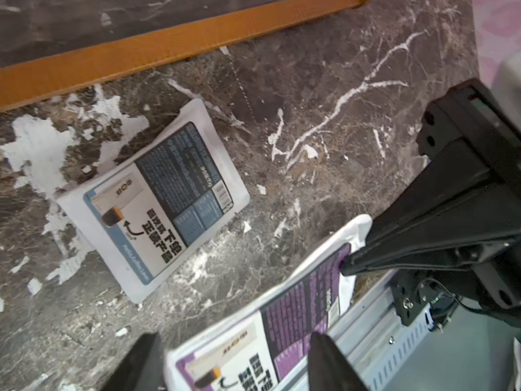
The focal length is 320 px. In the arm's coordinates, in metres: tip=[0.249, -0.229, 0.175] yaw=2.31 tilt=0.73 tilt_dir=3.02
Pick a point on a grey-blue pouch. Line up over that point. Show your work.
Grey-blue pouch: at (165, 202)
Going straight down, the gripper lands at: (109, 243)
Offset right in the picture ≈ 0.040 m
Offset up in the picture ≈ 0.024 m
Picture right, in the arm's axes = (cos(yaw), sin(yaw)) = (cos(2.31), sin(2.31)) = (-0.674, 0.739)
Picture up, in the arm's axes = (-sin(yaw), cos(yaw)) = (-0.739, -0.674)
Move = offset right × picture right + offset up × picture up = 0.040 × (-0.674, 0.739) + 0.024 × (-0.739, -0.674) = (-0.045, 0.013) m
Target = tip + move = (0.249, -0.229) + (-0.045, 0.013) = (0.204, -0.216) m
Distance to move = √((-0.045)² + 0.013²) = 0.047 m
Lined up before the move (within 0.02 m)? 0.047 ≥ 0.02, so no
